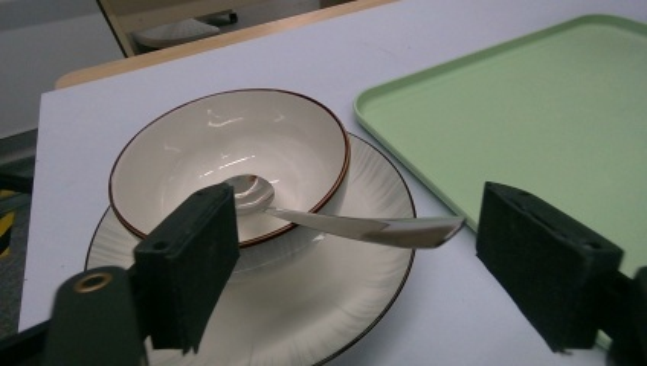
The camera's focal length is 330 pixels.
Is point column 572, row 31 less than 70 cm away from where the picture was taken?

yes

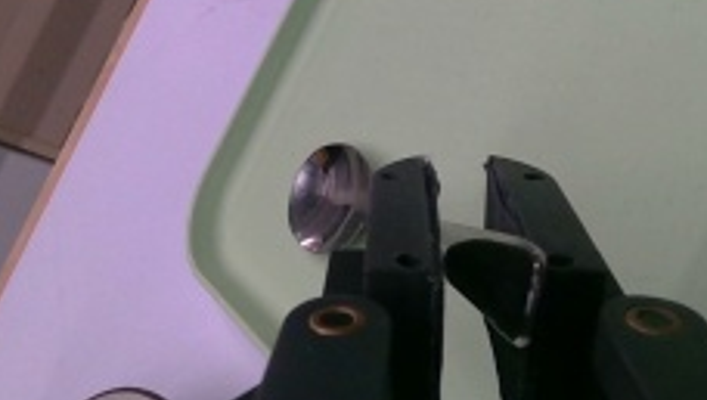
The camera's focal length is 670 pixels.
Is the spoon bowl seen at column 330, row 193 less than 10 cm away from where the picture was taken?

no

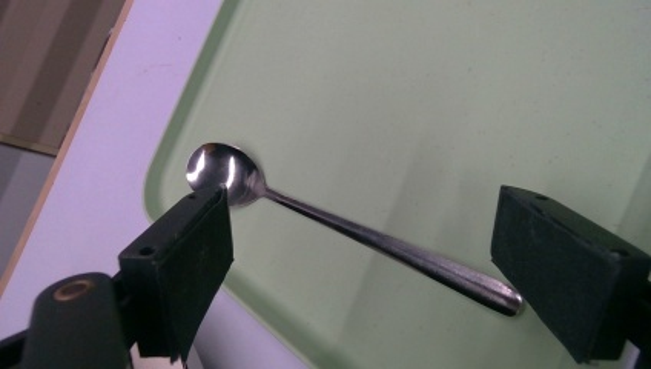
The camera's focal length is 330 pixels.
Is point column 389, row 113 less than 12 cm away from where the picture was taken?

no

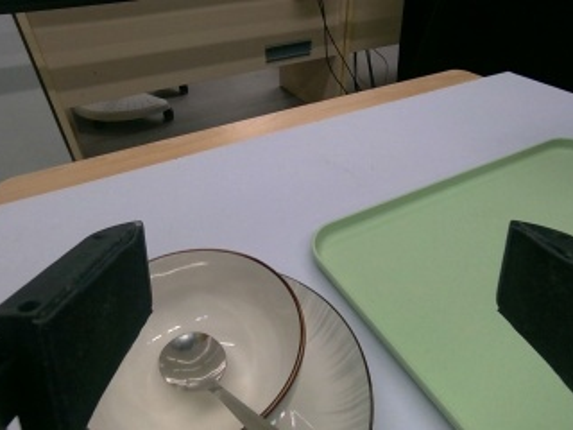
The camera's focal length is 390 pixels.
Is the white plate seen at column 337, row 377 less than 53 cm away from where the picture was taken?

yes

